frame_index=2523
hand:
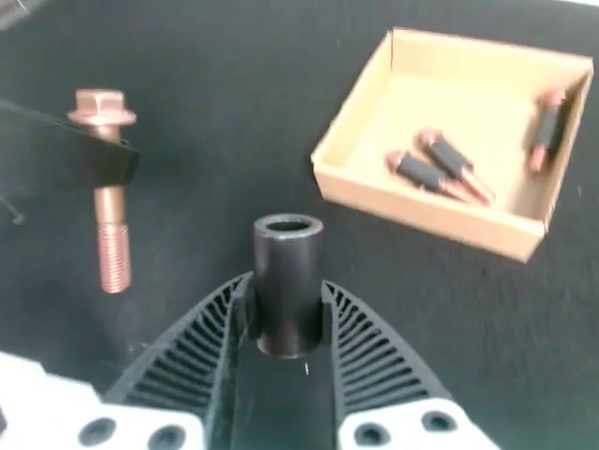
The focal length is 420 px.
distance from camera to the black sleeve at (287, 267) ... 11.3 centimeters.
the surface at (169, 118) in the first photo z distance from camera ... 41.7 centimeters.
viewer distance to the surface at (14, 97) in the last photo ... 48.5 centimeters.
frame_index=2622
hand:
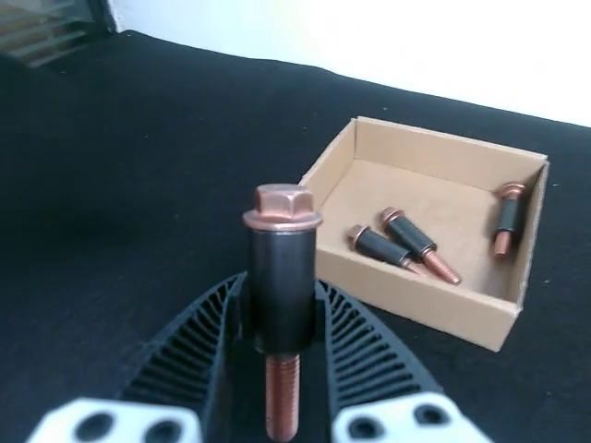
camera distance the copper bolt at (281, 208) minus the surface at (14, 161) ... -31.4 centimeters.
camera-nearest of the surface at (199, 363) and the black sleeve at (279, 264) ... The surface at (199, 363).
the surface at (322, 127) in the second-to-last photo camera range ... 37.6 centimeters.
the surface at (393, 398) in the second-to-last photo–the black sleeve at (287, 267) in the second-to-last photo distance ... 4.4 centimeters.
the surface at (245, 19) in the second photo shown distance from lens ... 54.7 centimeters.
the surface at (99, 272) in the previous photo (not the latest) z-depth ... 34.1 centimeters.
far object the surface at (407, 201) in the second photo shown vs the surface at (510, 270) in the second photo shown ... The surface at (407, 201) in the second photo shown.
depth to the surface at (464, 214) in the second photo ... 33.0 centimeters.
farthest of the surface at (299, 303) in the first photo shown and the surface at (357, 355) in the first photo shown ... The surface at (299, 303) in the first photo shown.
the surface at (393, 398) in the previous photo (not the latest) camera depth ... 8.2 centimeters.
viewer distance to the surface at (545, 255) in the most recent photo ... 29.6 centimeters.
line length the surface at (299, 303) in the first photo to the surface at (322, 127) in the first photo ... 28.0 centimeters.
